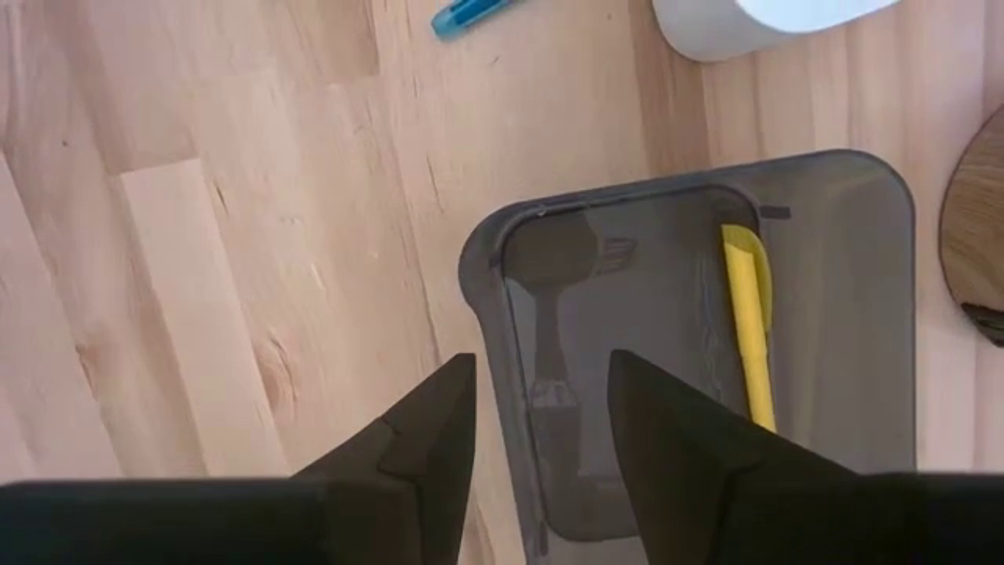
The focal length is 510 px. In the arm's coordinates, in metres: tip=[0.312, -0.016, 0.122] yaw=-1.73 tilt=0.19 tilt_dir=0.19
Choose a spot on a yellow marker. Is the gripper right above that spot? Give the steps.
Yellow marker: pixel (747, 266)
Where the gripper would land: (538, 274)
Offset right in the picture: about 0.092 m
Offset up in the picture: about 0.007 m
Picture right, in the arm's axes = (cos(yaw), sin(yaw)) = (cos(-1.73), sin(-1.73)) = (-0.159, -0.987)
Picture up, in the arm's axes = (-sin(yaw), cos(yaw)) = (0.987, -0.159)
Move = offset right * picture right + offset up * picture up = 0.092 * (-0.159, -0.987) + 0.007 * (0.987, -0.159) = (-0.008, -0.092) m
Goal = tip + move = (0.312, -0.016) + (-0.008, -0.092) = (0.304, -0.108) m
Length of the move = sqrt((-0.008)^2 + (-0.092)^2) = 0.092 m
Lined up (within 0.02 m)? 0.092 >= 0.02, so no
